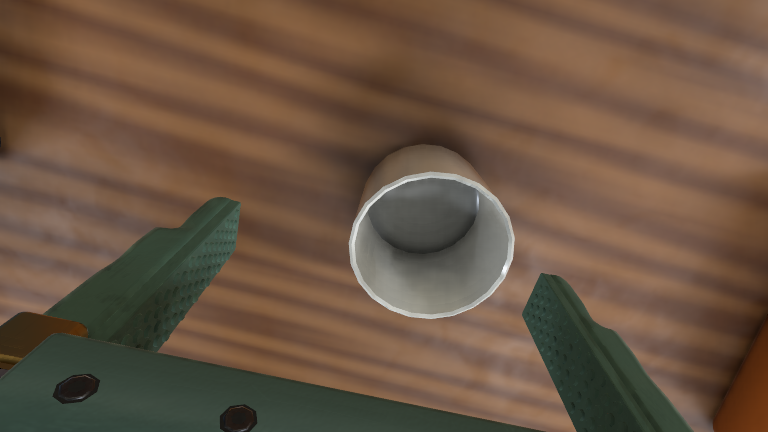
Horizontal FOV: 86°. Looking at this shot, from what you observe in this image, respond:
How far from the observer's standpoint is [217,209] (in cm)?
13.2

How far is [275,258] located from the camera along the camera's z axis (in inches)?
9.87

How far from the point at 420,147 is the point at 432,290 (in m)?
0.073

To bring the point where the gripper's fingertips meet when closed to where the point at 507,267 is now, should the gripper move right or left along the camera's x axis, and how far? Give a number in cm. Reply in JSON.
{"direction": "right", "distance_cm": 5.3}

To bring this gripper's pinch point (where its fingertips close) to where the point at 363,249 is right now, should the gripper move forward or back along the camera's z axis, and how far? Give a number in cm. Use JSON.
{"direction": "forward", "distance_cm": 4.9}

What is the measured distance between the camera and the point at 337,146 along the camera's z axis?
223 millimetres

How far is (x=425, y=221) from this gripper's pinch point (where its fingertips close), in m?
0.088

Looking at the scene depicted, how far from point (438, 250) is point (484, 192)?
0.081 m

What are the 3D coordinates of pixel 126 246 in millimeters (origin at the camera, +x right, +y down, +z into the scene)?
(-157, 19, 250)

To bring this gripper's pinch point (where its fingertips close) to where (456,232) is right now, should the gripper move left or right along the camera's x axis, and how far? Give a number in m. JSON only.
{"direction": "right", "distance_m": 0.040}

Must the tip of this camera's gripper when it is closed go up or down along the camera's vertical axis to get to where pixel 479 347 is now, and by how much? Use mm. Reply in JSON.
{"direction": "down", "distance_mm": 71}

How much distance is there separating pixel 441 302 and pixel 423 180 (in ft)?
0.221

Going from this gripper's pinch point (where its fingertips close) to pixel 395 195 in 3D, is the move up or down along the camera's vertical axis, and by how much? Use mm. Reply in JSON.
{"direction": "up", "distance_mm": 28}

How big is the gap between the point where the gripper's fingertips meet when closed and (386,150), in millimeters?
88

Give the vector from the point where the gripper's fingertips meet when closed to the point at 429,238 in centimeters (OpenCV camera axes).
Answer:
(2.5, -0.3, 8.8)

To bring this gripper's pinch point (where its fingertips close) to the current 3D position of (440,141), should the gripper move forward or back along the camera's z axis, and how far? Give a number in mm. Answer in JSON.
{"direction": "forward", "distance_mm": 68}

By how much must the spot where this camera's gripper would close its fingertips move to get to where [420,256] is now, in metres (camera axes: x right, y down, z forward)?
(0.020, 0.007, 0.088)

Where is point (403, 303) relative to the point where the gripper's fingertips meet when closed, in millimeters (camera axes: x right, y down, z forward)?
(8, 25, 44)

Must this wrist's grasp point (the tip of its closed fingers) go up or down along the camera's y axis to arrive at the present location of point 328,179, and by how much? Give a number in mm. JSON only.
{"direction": "up", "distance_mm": 37}

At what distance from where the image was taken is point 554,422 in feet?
0.981
